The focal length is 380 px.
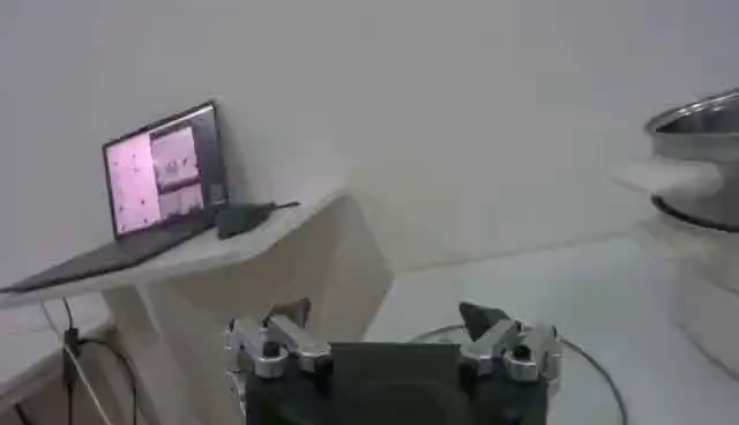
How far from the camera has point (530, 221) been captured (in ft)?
2.30

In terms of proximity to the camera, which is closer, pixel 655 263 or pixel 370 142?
pixel 655 263

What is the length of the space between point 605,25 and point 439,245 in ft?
1.50

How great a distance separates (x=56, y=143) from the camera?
1.02 metres

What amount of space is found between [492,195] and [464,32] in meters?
0.29

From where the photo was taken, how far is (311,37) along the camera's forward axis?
72.0 cm

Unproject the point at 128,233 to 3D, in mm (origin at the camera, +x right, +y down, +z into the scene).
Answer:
(-579, 50, 920)

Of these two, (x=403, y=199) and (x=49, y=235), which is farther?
(x=49, y=235)

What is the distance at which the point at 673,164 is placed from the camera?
301 millimetres

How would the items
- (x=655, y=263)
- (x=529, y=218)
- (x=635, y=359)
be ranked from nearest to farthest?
(x=635, y=359), (x=655, y=263), (x=529, y=218)

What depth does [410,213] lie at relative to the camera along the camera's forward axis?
0.77m

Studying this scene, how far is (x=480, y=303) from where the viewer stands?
0.55m

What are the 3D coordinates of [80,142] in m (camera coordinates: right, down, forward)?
(-0.755, -0.185, 0.994)

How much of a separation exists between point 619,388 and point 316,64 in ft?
2.22

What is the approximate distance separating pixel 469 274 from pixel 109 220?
975mm

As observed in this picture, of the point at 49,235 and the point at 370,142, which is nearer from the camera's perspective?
the point at 370,142

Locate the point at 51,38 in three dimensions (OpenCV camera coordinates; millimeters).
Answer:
(-764, -422, 918)

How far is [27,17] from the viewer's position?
920mm

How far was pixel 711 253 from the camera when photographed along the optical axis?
1.023 ft

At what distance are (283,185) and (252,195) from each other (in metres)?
0.09

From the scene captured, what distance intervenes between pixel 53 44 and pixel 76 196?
39.2 centimetres

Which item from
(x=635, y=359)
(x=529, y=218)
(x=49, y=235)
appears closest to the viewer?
(x=635, y=359)

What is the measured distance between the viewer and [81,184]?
1.04m
